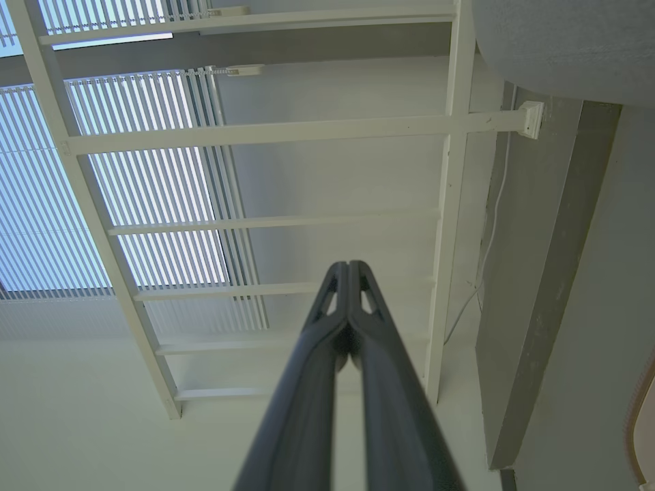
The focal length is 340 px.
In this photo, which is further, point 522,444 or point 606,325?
point 522,444

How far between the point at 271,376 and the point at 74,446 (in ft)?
2.126

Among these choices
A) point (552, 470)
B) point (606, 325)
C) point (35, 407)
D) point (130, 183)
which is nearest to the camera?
point (606, 325)

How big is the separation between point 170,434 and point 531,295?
109.9cm

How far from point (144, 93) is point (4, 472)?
123.1 cm

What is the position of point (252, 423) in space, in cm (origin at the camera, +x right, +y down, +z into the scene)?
(-23.2, 54.9, 102.6)

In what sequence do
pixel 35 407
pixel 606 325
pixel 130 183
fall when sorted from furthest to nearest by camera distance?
pixel 35 407 > pixel 130 183 > pixel 606 325

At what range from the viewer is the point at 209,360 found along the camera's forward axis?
1103mm

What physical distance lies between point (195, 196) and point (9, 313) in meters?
0.907

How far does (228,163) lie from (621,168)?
0.835 meters

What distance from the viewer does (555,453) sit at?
27.60 inches

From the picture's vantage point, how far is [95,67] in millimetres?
772

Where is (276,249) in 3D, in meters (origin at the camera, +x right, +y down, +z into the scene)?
(-0.157, 0.015, 1.041)

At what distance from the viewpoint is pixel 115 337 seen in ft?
4.035

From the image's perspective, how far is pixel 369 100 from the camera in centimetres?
86.2

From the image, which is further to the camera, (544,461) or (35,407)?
(35,407)

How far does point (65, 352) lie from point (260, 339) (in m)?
0.725

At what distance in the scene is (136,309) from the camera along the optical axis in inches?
35.97

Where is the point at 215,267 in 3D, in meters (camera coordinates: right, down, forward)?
(-0.352, 0.071, 1.055)

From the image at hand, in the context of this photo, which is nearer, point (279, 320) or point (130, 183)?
point (130, 183)

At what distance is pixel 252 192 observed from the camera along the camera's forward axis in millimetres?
973

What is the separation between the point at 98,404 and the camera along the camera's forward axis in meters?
1.086

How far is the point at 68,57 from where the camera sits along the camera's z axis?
2.486 feet
